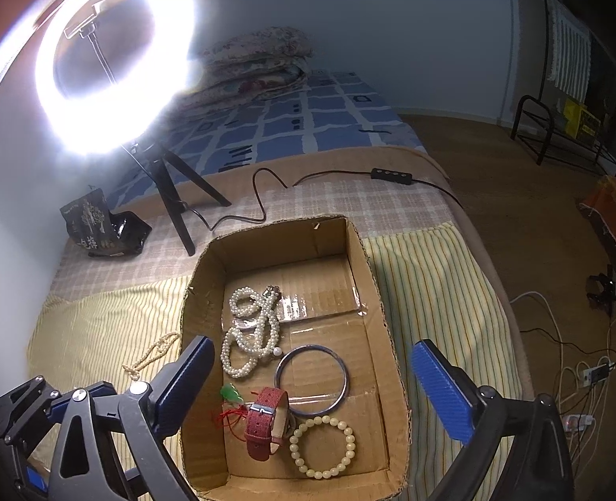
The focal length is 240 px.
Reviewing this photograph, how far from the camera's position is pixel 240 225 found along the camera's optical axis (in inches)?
14.44

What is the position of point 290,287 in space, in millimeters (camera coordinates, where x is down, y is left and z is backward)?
(42, 20, -274)

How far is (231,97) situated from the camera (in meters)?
0.853

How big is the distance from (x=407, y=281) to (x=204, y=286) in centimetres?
22.5

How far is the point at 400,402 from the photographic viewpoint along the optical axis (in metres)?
0.140

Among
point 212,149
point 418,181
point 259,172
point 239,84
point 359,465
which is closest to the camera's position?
point 359,465

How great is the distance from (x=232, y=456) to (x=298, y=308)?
0.578 feet

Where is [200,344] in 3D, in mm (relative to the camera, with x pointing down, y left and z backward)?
(41, 48, -96)

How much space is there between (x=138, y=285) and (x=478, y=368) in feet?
1.575

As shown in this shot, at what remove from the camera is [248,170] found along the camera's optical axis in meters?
0.467

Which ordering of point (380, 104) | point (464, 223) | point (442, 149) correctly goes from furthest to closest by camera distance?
point (442, 149) > point (380, 104) > point (464, 223)

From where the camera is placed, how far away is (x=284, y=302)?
26.2 centimetres

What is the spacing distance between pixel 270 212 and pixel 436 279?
256mm

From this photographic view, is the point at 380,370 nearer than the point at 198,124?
Yes

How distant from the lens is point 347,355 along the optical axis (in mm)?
218

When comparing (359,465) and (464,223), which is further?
(464,223)

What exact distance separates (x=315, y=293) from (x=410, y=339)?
0.113 metres

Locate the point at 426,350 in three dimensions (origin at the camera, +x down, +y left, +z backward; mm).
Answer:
(43, -53, -92)

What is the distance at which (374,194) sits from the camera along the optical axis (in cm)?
36.1

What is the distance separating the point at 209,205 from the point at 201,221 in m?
0.043

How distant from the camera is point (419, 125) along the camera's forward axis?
48.98 inches

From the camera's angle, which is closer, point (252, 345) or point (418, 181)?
point (252, 345)

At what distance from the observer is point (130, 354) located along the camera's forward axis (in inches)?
9.95
